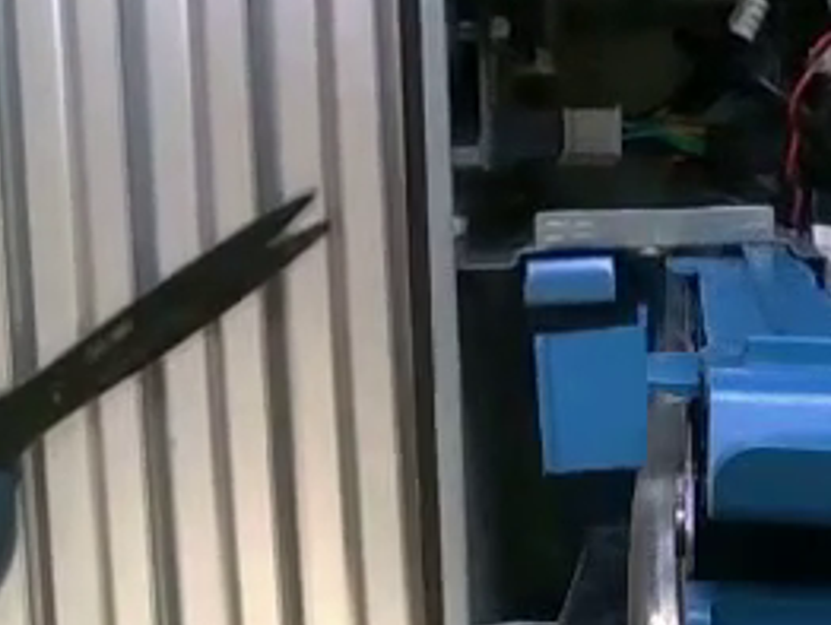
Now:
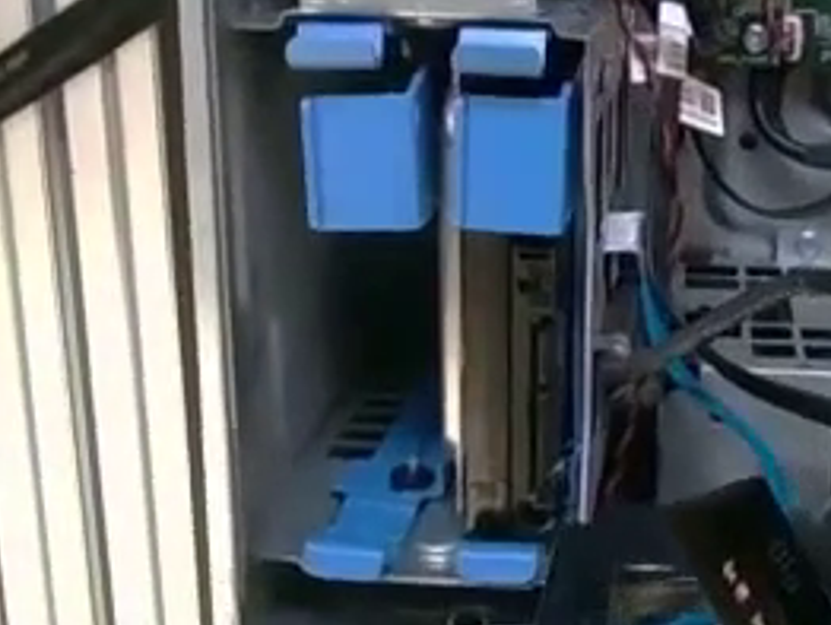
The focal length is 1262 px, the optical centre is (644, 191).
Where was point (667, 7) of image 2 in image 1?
[820, 230]
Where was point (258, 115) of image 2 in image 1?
[475, 362]
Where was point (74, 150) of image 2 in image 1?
[174, 422]
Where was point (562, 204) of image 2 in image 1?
hidden
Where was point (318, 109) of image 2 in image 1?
[549, 347]
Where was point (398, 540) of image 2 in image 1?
out of view
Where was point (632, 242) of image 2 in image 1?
hidden
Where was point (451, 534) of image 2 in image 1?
out of view
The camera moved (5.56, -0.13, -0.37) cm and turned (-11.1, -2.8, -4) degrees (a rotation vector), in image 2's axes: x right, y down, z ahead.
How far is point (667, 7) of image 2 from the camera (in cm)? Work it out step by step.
In image 1: (820, 230)
Lens distortion: small
With the camera's turn undone = (820, 230) rotated by (11.1, 2.8, 4) degrees = (891, -2)
Disparity in x = 891 - 667 = 224 px
Pixels from centre = 891 - 644 = 247 px
Depth = (focal length × move right - pixels from centre × move ahead) / disparity = (1262 × 5.56 - 247 × (-0.37)) / 224 = (7016.72 - (-91.39)) / 224 = 7108.11 / 224 = 31.7 cm
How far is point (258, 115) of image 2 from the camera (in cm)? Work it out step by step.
In image 1: (475, 362)
Lens distortion: small
With the camera's turn undone = (475, 362) rotated by (11.1, 2.8, 4) degrees = (536, 106)
Disparity in x = 536 - 258 = 278 px
Pixels from centre = 536 - 644 = -108 px
Depth = (focal length × move right - pixels from centre × move ahead) / disparity = (1262 × 5.56 - (-108) × (-0.37)) / 278 = (7016.72 - 39.96) / 278 = 6976.76 / 278 = 25.1 cm
